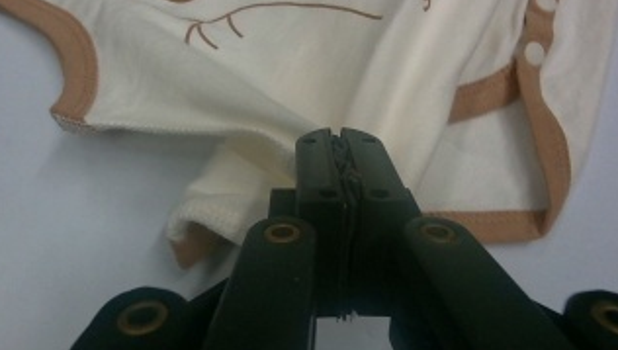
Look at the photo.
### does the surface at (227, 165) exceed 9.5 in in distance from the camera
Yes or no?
no

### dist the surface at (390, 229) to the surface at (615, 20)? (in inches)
6.1 in

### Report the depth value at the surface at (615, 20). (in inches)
About 6.6 in from the camera.

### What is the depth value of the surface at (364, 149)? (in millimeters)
I'd say 103 mm.

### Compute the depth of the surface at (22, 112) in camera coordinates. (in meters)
Looks like 0.151 m.

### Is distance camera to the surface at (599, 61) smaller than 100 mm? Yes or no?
no

